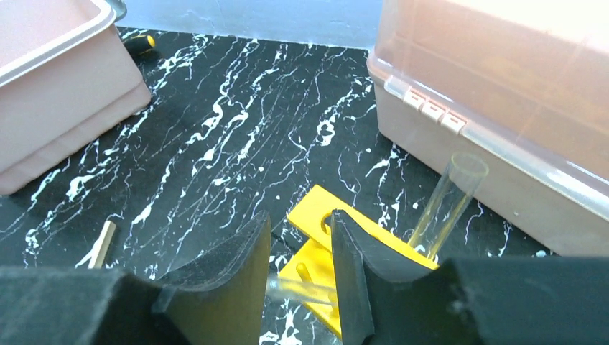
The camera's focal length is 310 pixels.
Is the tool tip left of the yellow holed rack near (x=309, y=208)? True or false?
true

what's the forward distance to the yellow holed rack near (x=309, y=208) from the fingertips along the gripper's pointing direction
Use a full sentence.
Moving straight along its axis, the tool tip reaches the level of the yellow holed rack near (x=309, y=208) after 59 mm.

